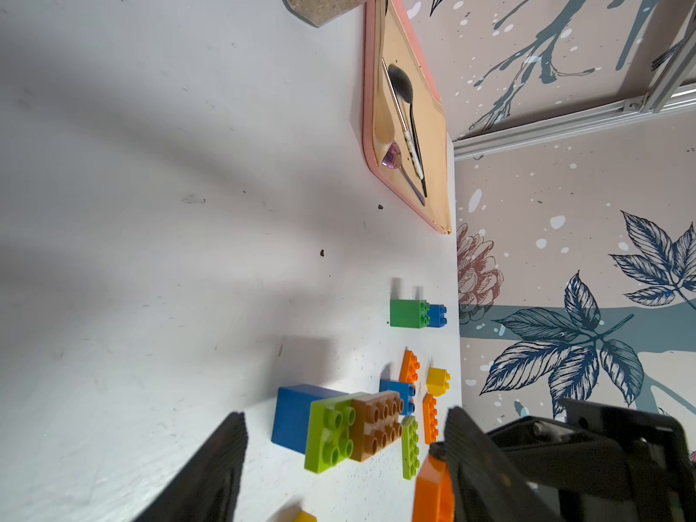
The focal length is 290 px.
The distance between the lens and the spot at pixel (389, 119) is 31 cm.
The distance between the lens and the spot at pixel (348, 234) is 29 cm.
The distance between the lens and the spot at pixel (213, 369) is 16 cm.
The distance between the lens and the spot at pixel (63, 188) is 11 cm.
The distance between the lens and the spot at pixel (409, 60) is 47 cm.
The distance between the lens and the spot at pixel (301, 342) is 22 cm.
